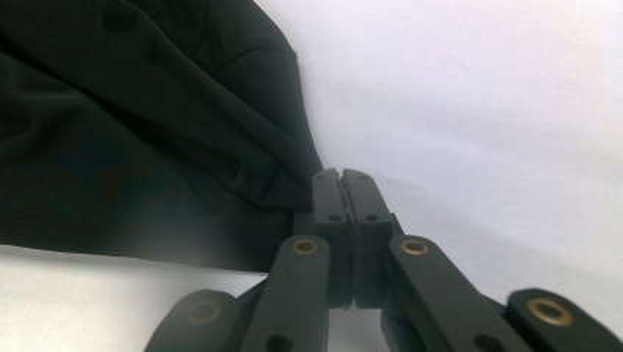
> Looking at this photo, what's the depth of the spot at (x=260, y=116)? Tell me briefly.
Somewhere near 122 mm.
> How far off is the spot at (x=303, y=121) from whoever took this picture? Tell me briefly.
Somewhere near 133 mm.
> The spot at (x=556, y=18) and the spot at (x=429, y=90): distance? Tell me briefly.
About 87 mm apart.
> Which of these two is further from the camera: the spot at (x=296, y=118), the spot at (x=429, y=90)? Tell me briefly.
The spot at (x=429, y=90) is deeper.
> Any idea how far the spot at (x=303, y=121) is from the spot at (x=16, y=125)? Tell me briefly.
I get 120 mm.
